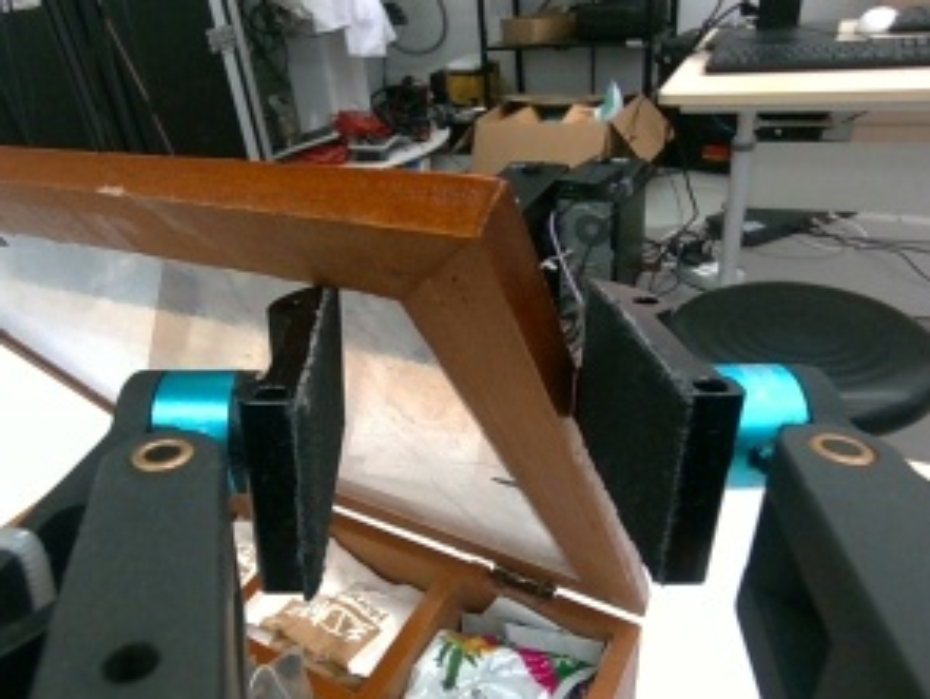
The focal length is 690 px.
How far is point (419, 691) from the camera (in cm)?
21.5
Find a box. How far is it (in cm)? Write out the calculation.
Position in the image: (548, 131)
Endpoints: (473, 138), (665, 122)
Size in pixels = √((665 − 473)² + (138 − 122)²) = 193 px
Real size ≈ 66.9 cm
Distance = focal length × real size / size in pixels = 690 × 66.9 / 193 = 239.2 cm
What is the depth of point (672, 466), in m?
0.084
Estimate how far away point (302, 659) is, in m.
0.223
